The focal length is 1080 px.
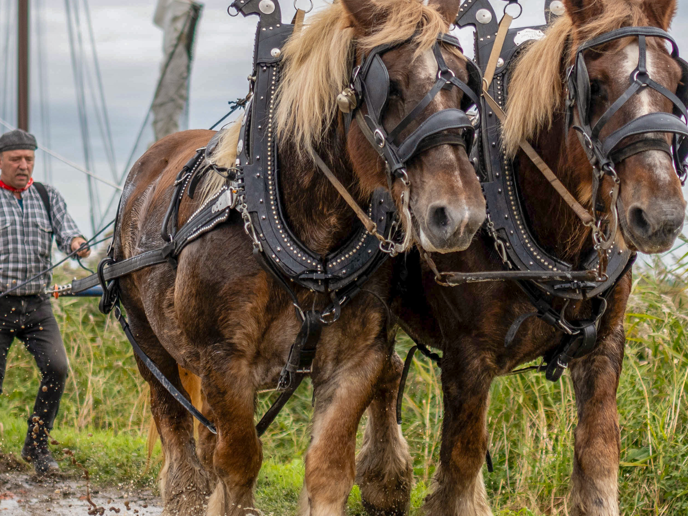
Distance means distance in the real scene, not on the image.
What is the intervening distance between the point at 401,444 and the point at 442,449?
2.52ft

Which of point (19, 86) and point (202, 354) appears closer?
point (202, 354)

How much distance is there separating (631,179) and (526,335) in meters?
0.85

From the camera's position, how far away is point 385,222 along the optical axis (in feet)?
11.5

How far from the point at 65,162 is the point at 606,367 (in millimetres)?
4905

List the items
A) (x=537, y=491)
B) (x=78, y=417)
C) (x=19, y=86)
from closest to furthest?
1. (x=537, y=491)
2. (x=78, y=417)
3. (x=19, y=86)

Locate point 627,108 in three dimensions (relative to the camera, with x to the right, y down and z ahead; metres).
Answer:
(0.85, -0.45, 3.22)

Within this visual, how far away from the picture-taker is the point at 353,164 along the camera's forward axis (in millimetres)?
3493

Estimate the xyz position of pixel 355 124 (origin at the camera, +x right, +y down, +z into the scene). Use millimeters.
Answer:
(38, -421, 3472)

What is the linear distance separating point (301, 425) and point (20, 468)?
5.87 feet

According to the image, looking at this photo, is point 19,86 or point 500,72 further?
point 19,86

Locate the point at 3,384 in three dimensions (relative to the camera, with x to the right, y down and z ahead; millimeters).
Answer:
(-2704, 1021, 9067)

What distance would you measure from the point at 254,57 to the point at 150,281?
1.11 m

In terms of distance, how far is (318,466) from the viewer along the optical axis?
3.64 meters

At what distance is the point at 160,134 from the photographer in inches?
468

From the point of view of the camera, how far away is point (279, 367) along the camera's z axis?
384 cm

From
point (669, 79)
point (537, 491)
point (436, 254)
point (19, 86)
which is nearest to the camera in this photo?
point (669, 79)

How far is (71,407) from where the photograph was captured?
8796mm

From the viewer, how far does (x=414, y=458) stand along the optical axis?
20.0 feet

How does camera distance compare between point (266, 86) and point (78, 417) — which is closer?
point (266, 86)

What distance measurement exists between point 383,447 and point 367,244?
1.48m

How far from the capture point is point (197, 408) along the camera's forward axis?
5.22 metres

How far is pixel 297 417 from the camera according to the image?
736 centimetres
